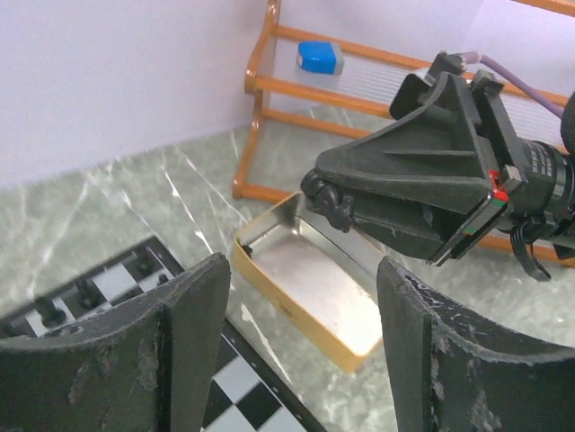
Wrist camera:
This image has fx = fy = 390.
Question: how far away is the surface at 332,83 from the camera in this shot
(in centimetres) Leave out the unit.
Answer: 47.1

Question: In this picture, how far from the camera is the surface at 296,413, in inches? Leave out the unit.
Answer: 14.0

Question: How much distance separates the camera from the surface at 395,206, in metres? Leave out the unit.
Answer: 0.205

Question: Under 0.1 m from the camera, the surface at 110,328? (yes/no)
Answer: Yes.

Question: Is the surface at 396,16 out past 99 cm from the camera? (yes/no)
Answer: No.

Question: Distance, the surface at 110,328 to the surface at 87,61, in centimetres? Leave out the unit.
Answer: 44.8

